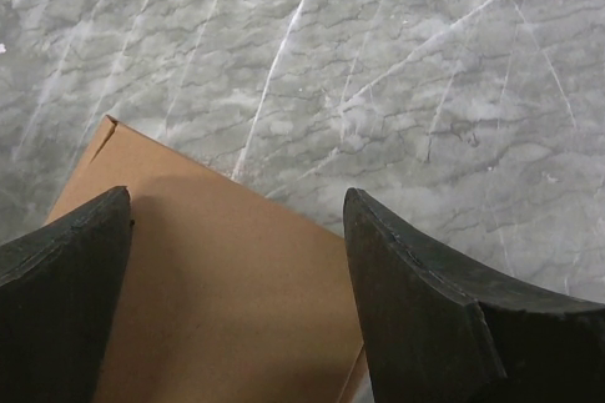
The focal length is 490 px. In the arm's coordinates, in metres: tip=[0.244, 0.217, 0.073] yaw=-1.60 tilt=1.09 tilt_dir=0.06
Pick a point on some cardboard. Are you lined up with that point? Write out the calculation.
Cardboard: at (235, 342)
Spot straight below the gripper: (238, 202)
Gap right in the picture ~ 0.000 m
Gap up in the picture ~ -0.040 m
Picture right, in the arm's axes = (cos(yaw), sin(yaw)) = (cos(-1.60), sin(-1.60)) = (-0.029, -1.000)
Picture up, in the arm's axes = (-sin(yaw), cos(yaw)) = (1.000, -0.029)
Move = gap right * picture right + gap up * picture up = 0.000 * (-0.029, -1.000) + (-0.040) * (1.000, -0.029) = (-0.040, 0.001) m
Goal = tip + move = (0.244, 0.217) + (-0.040, 0.001) = (0.204, 0.218) m
Length of the move = sqrt((-0.040)**2 + 0.001**2) = 0.040 m
Lined up (within 0.02 m)? 0.040 >= 0.02, so no
